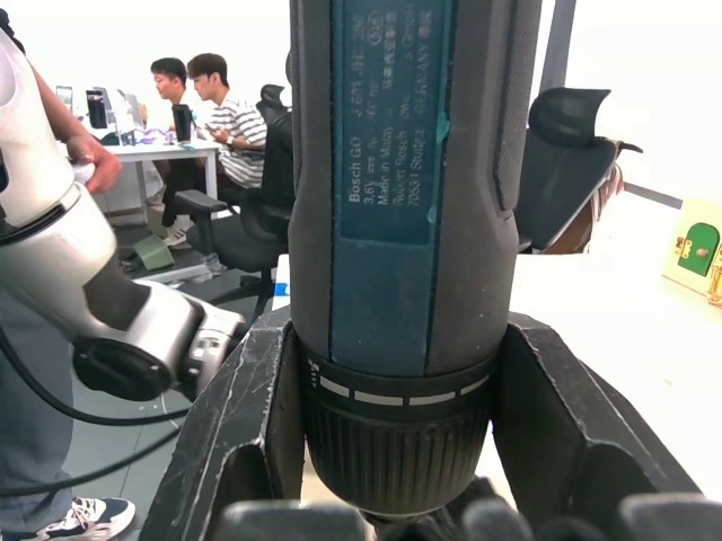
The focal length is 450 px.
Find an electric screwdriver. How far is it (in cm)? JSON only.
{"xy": [412, 89], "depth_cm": 5.8}
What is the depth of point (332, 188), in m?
0.06
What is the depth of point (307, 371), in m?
0.08
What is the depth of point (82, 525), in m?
0.96
